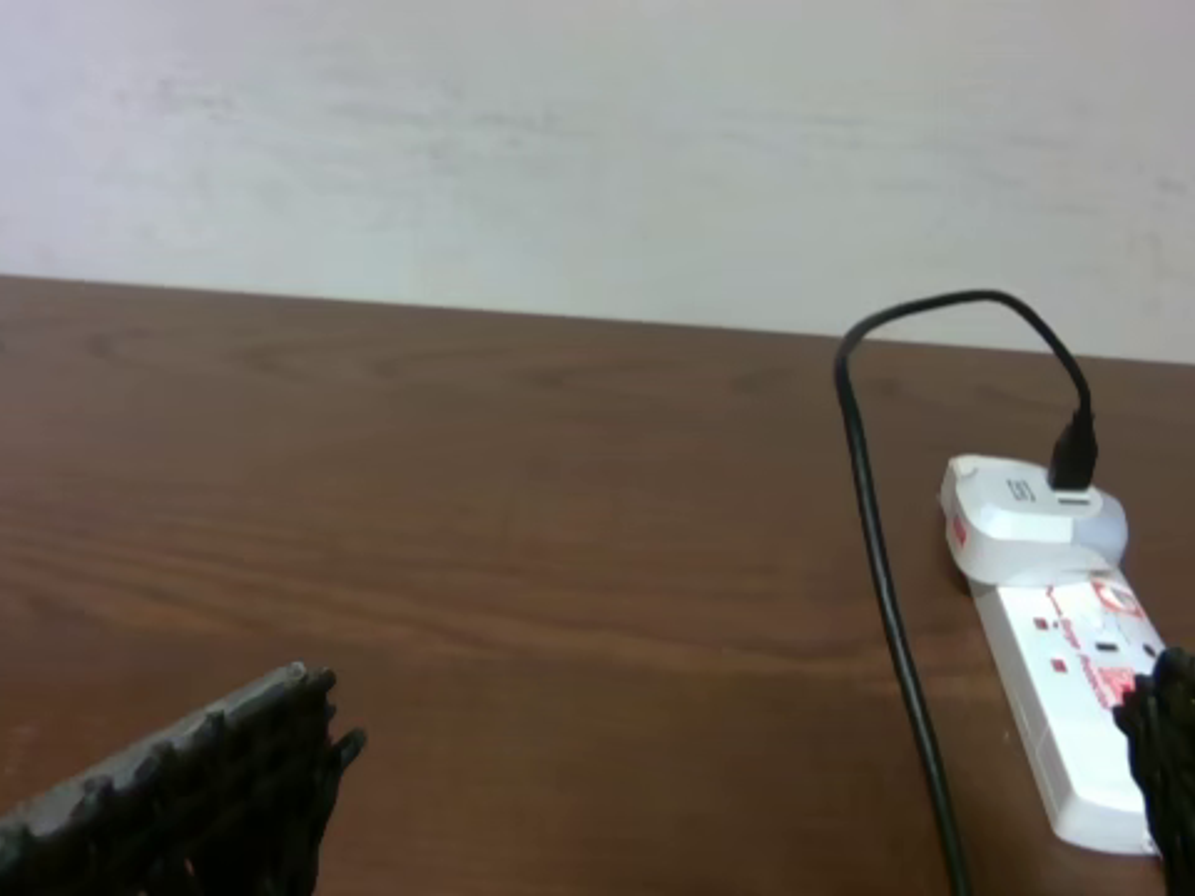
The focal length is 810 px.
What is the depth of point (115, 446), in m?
0.43
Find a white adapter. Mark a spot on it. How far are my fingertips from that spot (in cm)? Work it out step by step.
Where the fingertips would meet: at (713, 741), depth ~ 9.5 cm
White adapter: at (1034, 536), depth ~ 32.9 cm
Forward = object depth - fingertip depth = 32.9 - 9.5 = 23.4 cm
Right of the fingertips ~ 13.1 cm
Down from the fingertips ~ 0.3 cm
Straight-line distance = sqrt(forward**2 + right**2 + down**2) = sqrt(23.4**2 + 13.1**2 + 0.3**2) = 26.8 cm
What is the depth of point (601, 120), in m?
0.54
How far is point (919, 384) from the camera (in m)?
0.53
